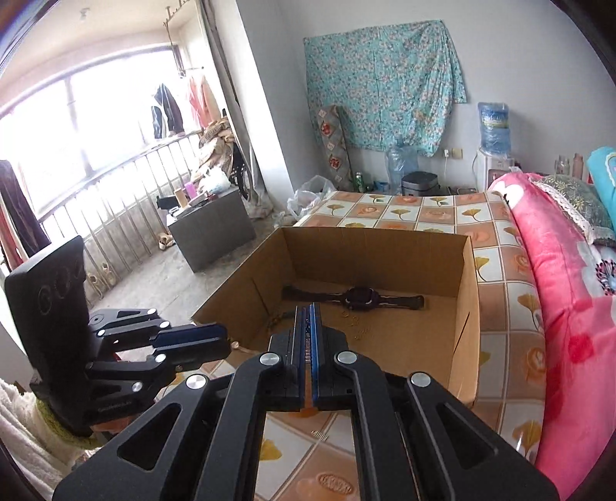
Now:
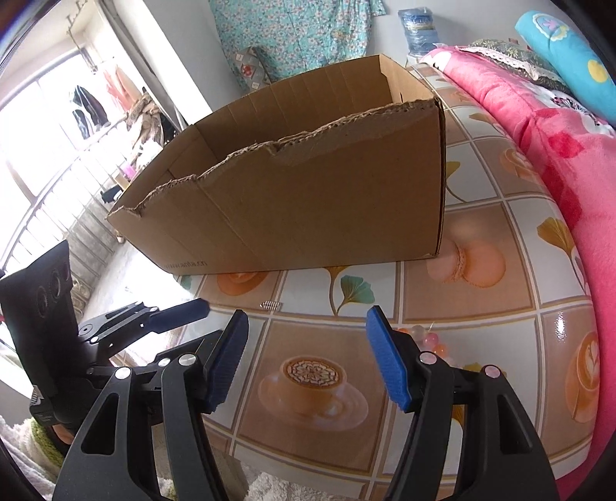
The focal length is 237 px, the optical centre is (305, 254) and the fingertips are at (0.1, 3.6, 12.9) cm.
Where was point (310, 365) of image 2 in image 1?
[336, 480]
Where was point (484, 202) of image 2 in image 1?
[490, 399]
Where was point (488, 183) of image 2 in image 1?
[501, 382]
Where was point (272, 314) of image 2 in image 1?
[319, 441]
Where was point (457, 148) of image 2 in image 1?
[494, 338]
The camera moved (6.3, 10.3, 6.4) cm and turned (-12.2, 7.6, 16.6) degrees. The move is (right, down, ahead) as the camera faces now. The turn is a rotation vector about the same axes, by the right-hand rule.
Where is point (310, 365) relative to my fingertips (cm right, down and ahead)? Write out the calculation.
Match in image 1: (336, 480)
Lens distortion: too large to triangulate
Depth ≈ 14.4 cm
Right of the camera ≈ 0.4 cm
Down from the camera ≈ 7.3 cm
Offset = (right, down, depth) - fingertips = (0.4, 7.3, 14.4) - (0.1, 3.6, 12.9) = (0.3, 3.7, 1.5) cm
Between the fingers? no
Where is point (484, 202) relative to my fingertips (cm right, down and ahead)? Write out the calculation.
Match in image 1: (490, 399)
Lens distortion: too large to triangulate
Depth ≈ 15.4 cm
Right of the camera ≈ 15.0 cm
Down from the camera ≈ -4.4 cm
Offset = (right, down, depth) - fingertips = (15.0, -4.4, 15.4) - (0.1, 3.6, 12.9) = (14.9, -8.0, 2.5) cm
Between the fingers? no
